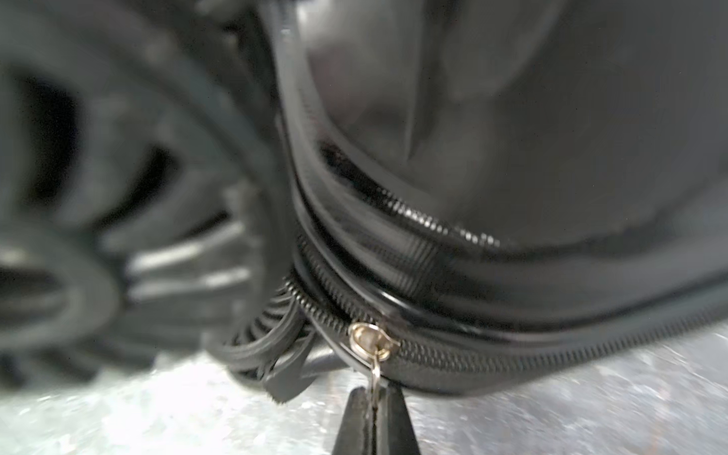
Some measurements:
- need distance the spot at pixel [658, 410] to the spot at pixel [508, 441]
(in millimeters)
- 83 mm
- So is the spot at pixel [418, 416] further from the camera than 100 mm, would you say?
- yes
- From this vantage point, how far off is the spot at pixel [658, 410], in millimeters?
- 173 mm
